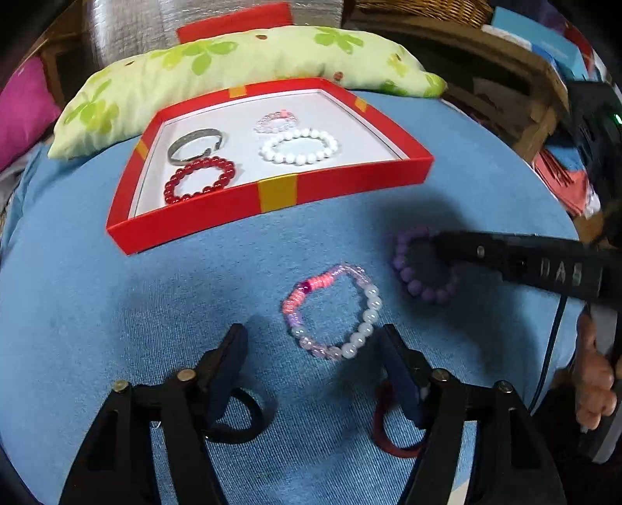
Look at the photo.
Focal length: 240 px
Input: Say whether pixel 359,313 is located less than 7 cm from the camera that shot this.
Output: no
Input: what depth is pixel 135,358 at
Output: 10.6 cm
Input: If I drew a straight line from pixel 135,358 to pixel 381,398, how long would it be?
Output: 14.2 cm
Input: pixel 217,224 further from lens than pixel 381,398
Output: yes
